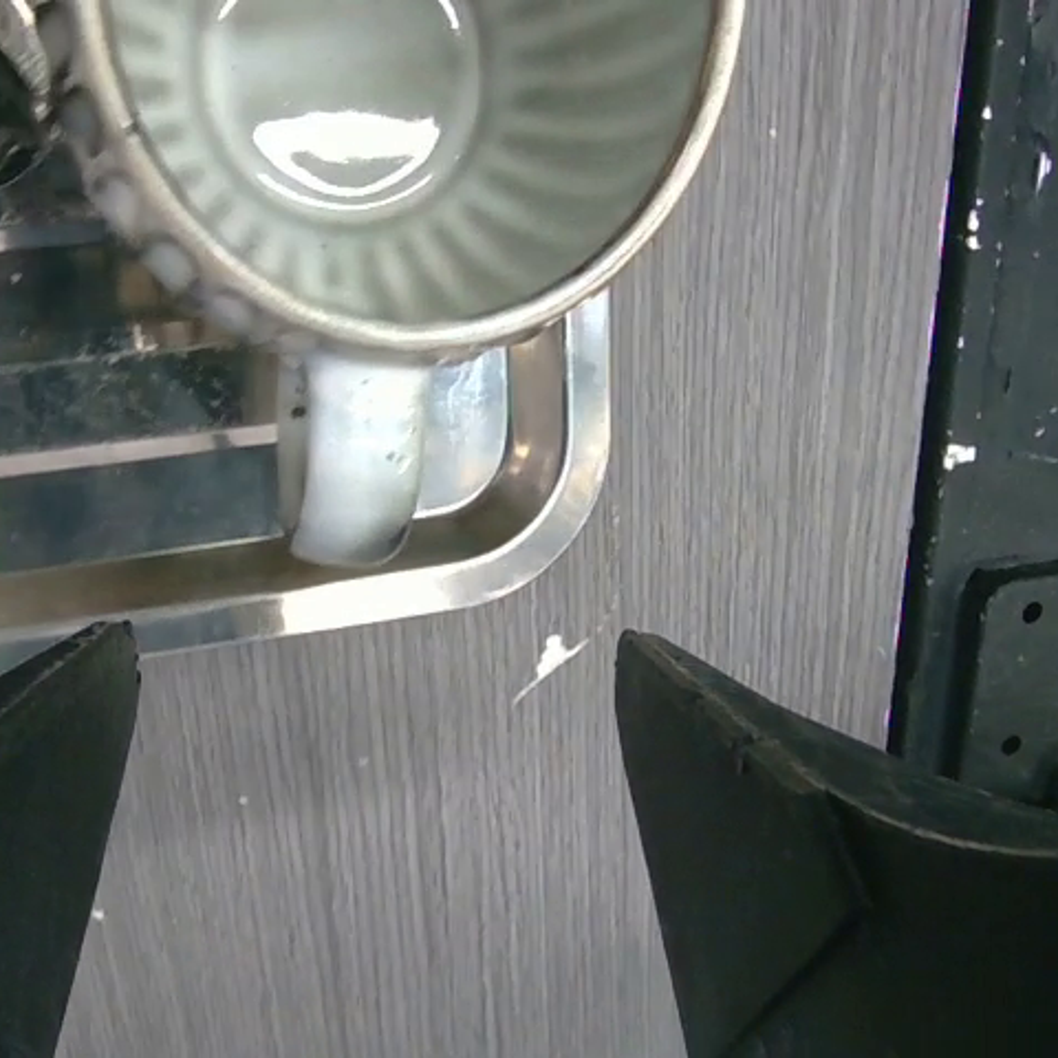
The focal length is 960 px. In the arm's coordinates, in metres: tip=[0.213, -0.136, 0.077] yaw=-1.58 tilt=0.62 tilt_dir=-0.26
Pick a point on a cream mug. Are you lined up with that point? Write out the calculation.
Cream mug: pixel (386, 170)
Going straight down, the gripper lands at: (325, 532)
Gap right in the image ≈ 0.012 m
Gap up in the image ≈ 0.076 m
Image right, in the arm's axes = (cos(yaw), sin(yaw)) = (cos(-1.58), sin(-1.58)) = (-0.009, -1.000)
Image up, in the arm's axes = (-sin(yaw), cos(yaw)) = (1.000, -0.009)
Move = gap right × image right + gap up × image up = 0.012 × (-0.009, -1.000) + 0.076 × (1.000, -0.009) = (0.076, -0.013) m
New position = tip + move = (0.213, -0.136) + (0.076, -0.013) = (0.289, -0.149) m
Distance to move = √(0.076² + (-0.013)²) = 0.077 m
Lined up (within 0.02 m)? 0.077 ≥ 0.02, so no
